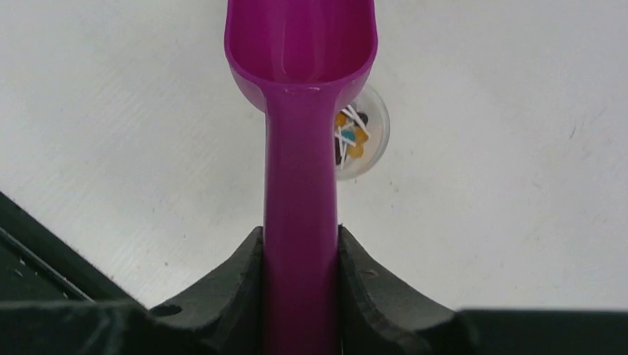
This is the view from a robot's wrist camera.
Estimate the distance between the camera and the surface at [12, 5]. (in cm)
About 31.7 cm.
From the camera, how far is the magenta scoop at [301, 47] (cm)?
About 16.9 cm.
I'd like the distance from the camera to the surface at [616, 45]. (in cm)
About 42.8 cm.
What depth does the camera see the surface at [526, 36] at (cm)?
About 40.7 cm.
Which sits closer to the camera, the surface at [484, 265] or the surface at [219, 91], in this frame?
The surface at [219, 91].
